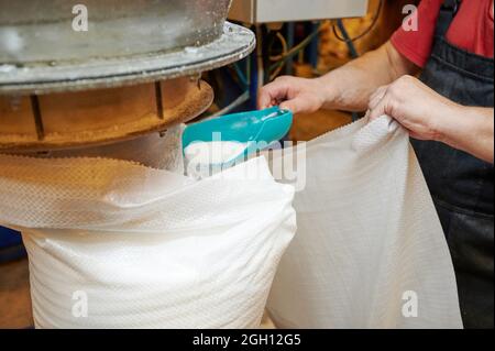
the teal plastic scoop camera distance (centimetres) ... 106
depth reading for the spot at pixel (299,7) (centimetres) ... 145
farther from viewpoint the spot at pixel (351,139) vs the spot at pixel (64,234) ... spot at pixel (351,139)
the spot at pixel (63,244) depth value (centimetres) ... 94
